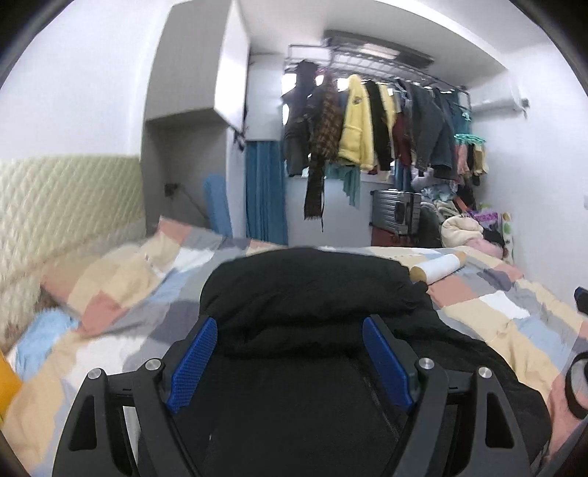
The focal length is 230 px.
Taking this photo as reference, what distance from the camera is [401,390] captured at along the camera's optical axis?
0.064 metres

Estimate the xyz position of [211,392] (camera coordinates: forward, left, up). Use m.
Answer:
(0.263, 0.112, -0.193)

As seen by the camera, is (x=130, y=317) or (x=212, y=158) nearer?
(x=130, y=317)

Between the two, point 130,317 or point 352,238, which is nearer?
point 130,317

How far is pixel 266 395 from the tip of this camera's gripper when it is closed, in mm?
205

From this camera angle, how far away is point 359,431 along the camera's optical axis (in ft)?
0.636

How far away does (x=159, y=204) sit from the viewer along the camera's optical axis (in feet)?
4.286

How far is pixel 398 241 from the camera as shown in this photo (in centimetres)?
196.7

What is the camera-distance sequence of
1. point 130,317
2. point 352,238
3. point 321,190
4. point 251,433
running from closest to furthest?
1. point 251,433
2. point 130,317
3. point 321,190
4. point 352,238

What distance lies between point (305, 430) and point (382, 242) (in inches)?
90.16

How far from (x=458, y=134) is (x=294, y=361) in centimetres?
226.9

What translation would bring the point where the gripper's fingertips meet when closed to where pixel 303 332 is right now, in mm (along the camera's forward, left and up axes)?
(195, -19, -80)

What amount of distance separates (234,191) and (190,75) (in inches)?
39.25

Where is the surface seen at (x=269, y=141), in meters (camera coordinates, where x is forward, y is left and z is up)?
(2.053, 0.220, 1.158)

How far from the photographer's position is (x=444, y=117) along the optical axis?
123.4cm

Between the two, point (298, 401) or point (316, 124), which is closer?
point (298, 401)

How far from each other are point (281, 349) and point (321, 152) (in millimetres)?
1172

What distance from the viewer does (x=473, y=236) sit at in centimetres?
148.9

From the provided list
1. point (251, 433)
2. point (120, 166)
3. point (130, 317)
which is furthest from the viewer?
point (120, 166)

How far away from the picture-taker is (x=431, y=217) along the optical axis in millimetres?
1854

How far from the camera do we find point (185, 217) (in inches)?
59.97

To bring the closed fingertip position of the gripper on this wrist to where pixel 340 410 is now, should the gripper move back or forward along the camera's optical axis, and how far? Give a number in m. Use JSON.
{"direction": "forward", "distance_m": 0.100}

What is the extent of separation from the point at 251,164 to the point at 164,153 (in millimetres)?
993

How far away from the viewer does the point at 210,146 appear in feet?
4.489

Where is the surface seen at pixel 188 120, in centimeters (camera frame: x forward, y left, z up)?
(112.5, 64.6, 85.7)

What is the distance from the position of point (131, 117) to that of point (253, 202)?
1.474 meters

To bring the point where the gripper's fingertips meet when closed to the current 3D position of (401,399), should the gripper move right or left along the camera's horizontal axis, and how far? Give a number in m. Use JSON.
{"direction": "right", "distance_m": 0.039}
